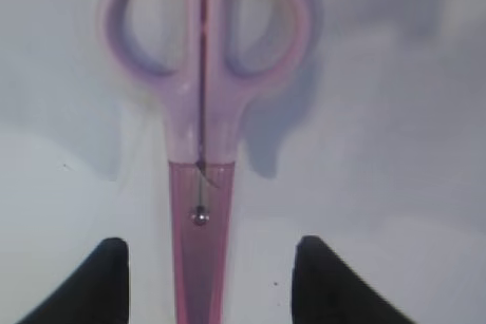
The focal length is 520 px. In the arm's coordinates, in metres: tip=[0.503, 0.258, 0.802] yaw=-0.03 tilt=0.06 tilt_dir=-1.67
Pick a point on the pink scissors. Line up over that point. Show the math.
Pink scissors: at (204, 96)
Where the gripper would land: (210, 197)
Gap right in the image: about -0.002 m
Gap up in the image: about 0.031 m
Image right, in the arm's axes = (cos(yaw), sin(yaw)) = (cos(-0.03), sin(-0.03)) = (1.000, -0.030)
Image up, in the arm's axes = (-sin(yaw), cos(yaw)) = (0.030, 1.000)
Move = gap right * image right + gap up * image up = -0.002 * (1.000, -0.030) + 0.031 * (0.030, 1.000) = (-0.001, 0.031) m
Target = tip + move = (0.503, 0.258) + (-0.001, 0.031) = (0.502, 0.289) m
Distance to move = sqrt((-0.001)^2 + 0.031^2) = 0.031 m
Lined up already (within 0.02 m)? 0.031 >= 0.02, so no
